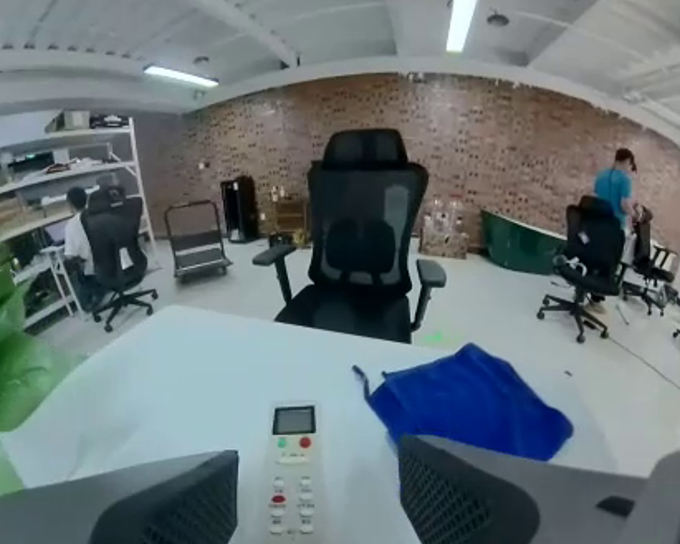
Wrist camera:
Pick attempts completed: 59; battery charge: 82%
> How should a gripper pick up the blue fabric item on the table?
Pinch a raised fold and lift gently.
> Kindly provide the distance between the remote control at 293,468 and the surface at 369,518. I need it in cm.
6.2
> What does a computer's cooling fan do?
It moves air to carry heat away from the parts inside.
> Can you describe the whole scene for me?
A white table stands in a large workshop-like room with a brick wall and a white ceiling. Several black office chairs are around the room, with shelves on the left and a platform cart near the back. One person sits by the shelves and another stands on the right in a blue shirt.
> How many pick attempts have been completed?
59 pick attempts
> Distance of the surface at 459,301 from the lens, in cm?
212.8
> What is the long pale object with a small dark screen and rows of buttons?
It is a white remote control.
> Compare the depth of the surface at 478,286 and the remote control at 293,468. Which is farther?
surface at 478,286
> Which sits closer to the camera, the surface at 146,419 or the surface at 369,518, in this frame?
surface at 369,518
